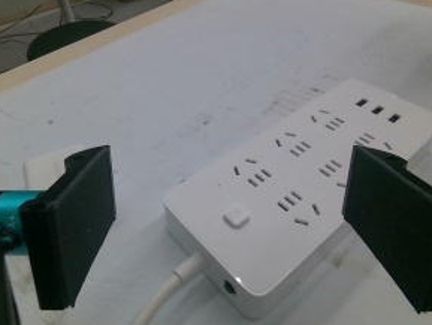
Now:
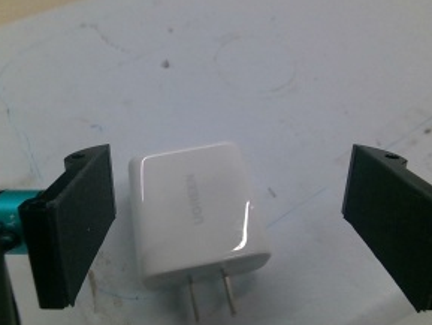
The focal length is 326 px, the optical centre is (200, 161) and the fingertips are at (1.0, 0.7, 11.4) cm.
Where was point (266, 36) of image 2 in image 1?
[114, 94]
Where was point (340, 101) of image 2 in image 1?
[157, 118]
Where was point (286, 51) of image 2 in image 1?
[126, 100]
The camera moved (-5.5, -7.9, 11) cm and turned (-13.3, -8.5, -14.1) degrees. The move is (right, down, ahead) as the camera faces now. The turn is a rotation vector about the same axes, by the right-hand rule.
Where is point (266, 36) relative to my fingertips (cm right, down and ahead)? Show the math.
Same point in image 1: (114, 94)
Lens distortion: small
Without the rotation = (114, 94) rotated by (13.3, 8.5, 14.1) degrees = (188, -2)
Disparity in x = 188 - 266 = -78 px
Pixels from centre = 188 - 200 = -12 px
Depth = (focal length × move right - pixels from centre × move ahead) / disparity = (326 × (-5.5) - (-12) × 11) / (-78) = (-1793 - (-132)) / (-78) = -1661 / (-78) = 21.3 cm
Right of the camera = (x - centre x) × depth / focal length = (266 - 200) × 21.3 / 326 = 4.3 cm
Down from the camera = (y - centre y) × depth / focal length = (36 - 161) × 21.3 / 326 = -8.2 cm
Offset = (right, down, depth) - fingertips = (4.3, -8.2, 21.3) - (1.0, 0.7, 11.4) = (3.3, -8.9, 9.9) cm
Between the fingers? no
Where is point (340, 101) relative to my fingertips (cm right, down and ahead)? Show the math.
Same point in image 1: (157, 118)
Lens distortion: small
Without the rotation = (157, 118) rotated by (13.3, 8.5, 14.1) degrees = (226, 34)
Disparity in x = 226 - 340 = -114 px
Pixels from centre = 226 - 200 = 26 px
Depth = (focal length × move right - pixels from centre × move ahead) / disparity = (326 × (-5.5) - 26 × 11) / (-114) = (-1793 - 286) / (-114) = -2079 / (-114) = 18.2 cm
Right of the camera = (x - centre x) × depth / focal length = (340 - 200) × 18.2 / 326 = 7.8 cm
Down from the camera = (y - centre y) × depth / focal length = (101 - 161) × 18.2 / 326 = -3.3 cm
Offset = (right, down, depth) - fingertips = (7.8, -3.3, 18.2) - (1.0, 0.7, 11.4) = (6.8, -4.0, 6.8) cm
Between the fingers? no
